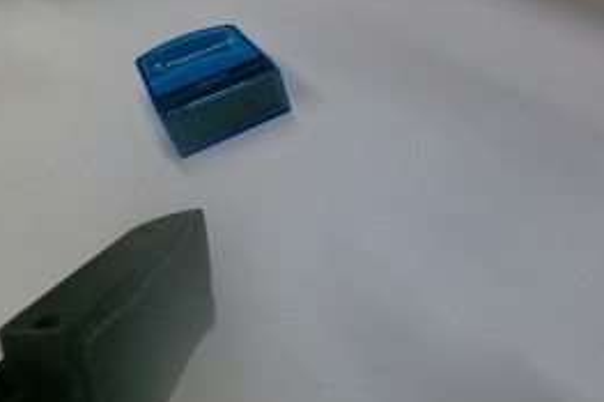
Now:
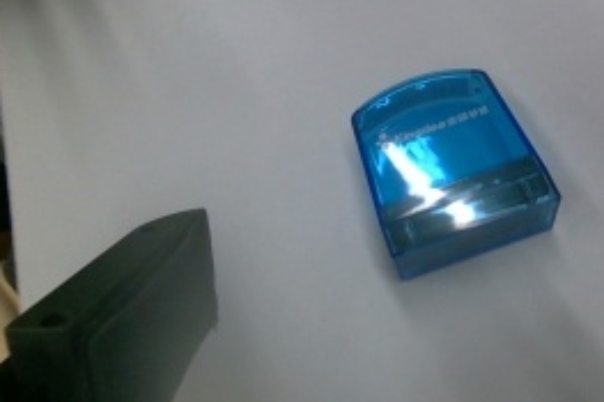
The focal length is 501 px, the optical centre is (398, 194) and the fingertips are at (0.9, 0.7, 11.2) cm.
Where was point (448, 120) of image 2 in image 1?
[206, 49]
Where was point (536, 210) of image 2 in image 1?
[266, 83]
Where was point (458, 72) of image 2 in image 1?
[214, 28]
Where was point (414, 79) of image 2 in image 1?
[183, 36]
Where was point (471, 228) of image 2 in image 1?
[220, 93]
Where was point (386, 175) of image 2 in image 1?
[159, 81]
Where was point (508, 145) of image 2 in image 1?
[246, 54]
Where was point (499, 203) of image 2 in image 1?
[238, 80]
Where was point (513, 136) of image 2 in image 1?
[250, 50]
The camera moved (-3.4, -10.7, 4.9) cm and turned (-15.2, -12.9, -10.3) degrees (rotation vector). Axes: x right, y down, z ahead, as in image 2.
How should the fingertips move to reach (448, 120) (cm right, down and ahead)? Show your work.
Match in image 1: (206, 49)
Lens distortion: small
Without the rotation = (206, 49) rotated by (15.2, 12.9, 10.3) degrees = (354, -123)
Parallax in y = -123 - 120 = -243 px
Pixels from centre = -123 - 194 = -317 px
Depth = (focal length * move down - pixels from centre * move ahead) / parallax = (501 * (-10.7) - (-317) * 4.9) / (-243) = (-5360.7 - (-1553.3)) / (-243) = -3807.4 / (-243) = 15.7 cm
Right of the camera = (x - centre x) * depth / focal length = (448 - 398) * 15.7 / 501 = 1.6 cm
Down from the camera = (y - centre y) * depth / focal length = (120 - 194) * 15.7 / 501 = -2.3 cm
From the fingertips = (right, down, depth) - fingertips = (1.6, -2.3, 15.7) - (0.9, 0.7, 11.2) = (0.7, -3.0, 4.5) cm
Is that point where the fingertips would close? no
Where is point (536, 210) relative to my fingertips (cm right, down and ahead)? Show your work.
Match in image 1: (266, 83)
Lens distortion: small
Without the rotation = (266, 83) rotated by (15.2, 12.9, 10.3) degrees = (410, -77)
Parallax in y = -77 - 210 = -287 px
Pixels from centre = -77 - 194 = -271 px
Depth = (focal length * move down - pixels from centre * move ahead) / parallax = (501 * (-10.7) - (-271) * 4.9) / (-287) = (-5360.7 - (-1327.9)) / (-287) = -4032.8 / (-287) = 14.1 cm
Right of the camera = (x - centre x) * depth / focal length = (536 - 398) * 14.1 / 501 = 3.9 cm
Down from the camera = (y - centre y) * depth / focal length = (210 - 194) * 14.1 / 501 = 0.5 cm
From the fingertips = (right, down, depth) - fingertips = (3.9, 0.5, 14.1) - (0.9, 0.7, 11.2) = (3.0, -0.2, 2.9) cm
Is that point where the fingertips would close? no
